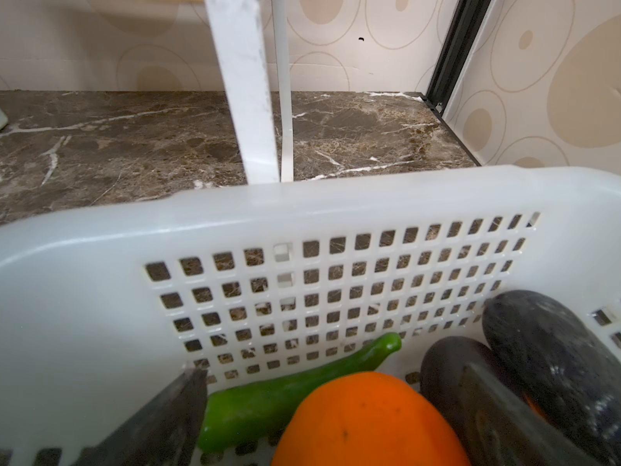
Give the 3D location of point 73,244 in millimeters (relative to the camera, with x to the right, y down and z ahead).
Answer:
(-67, 3, 81)

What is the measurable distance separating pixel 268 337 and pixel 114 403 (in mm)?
58

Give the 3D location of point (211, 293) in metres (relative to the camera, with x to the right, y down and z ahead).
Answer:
(-0.038, 0.022, 0.104)

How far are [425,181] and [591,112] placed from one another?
0.926ft

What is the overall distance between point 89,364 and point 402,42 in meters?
0.471

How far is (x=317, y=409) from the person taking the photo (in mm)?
92

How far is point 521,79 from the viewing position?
298 millimetres

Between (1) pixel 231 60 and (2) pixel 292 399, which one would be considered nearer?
(1) pixel 231 60

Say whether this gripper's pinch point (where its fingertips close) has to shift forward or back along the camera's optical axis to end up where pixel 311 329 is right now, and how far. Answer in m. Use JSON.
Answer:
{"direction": "forward", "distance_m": 0.031}

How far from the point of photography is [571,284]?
12.2 cm

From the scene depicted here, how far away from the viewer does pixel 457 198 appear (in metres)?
0.098

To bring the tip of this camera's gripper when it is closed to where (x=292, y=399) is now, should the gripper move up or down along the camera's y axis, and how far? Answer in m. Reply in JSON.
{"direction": "down", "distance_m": 0.025}

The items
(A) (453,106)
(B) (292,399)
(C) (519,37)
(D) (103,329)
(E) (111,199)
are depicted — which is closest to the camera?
(D) (103,329)

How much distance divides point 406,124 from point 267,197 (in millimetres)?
306

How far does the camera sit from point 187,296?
9.9cm

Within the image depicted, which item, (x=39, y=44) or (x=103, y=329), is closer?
(x=103, y=329)

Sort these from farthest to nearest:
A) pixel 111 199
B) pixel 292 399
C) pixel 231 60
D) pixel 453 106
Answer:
pixel 453 106
pixel 111 199
pixel 292 399
pixel 231 60

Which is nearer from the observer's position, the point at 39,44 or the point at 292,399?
the point at 292,399

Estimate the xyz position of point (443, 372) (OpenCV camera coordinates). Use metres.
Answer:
(0.064, 0.063, 0.120)

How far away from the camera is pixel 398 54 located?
0.389 m

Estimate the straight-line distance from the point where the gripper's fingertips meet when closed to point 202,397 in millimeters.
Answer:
47

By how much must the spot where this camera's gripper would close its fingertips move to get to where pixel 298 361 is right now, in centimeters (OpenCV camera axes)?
(-1.3, 1.3, 4.4)

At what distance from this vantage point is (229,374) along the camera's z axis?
0.136 metres

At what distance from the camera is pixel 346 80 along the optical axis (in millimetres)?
406

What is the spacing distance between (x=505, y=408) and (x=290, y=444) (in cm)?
6.7

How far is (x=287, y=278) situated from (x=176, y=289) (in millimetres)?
40

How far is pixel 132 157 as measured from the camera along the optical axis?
27.0cm
